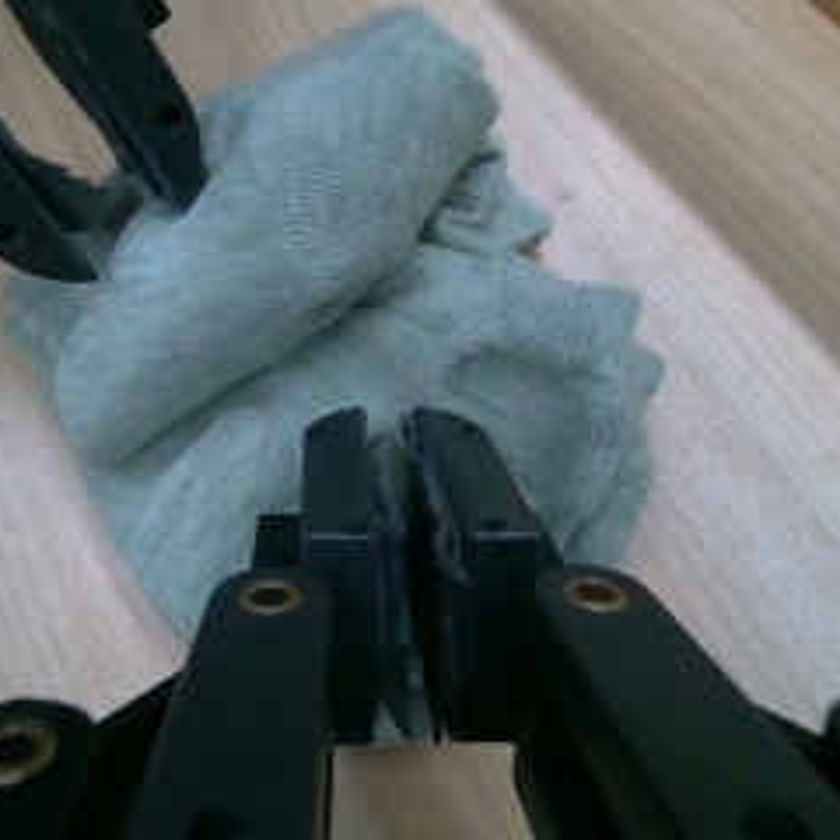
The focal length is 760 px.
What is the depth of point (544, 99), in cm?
13.6
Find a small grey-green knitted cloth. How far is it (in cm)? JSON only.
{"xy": [337, 288], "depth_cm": 8.7}
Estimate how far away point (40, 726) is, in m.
0.053
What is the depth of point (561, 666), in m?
0.057
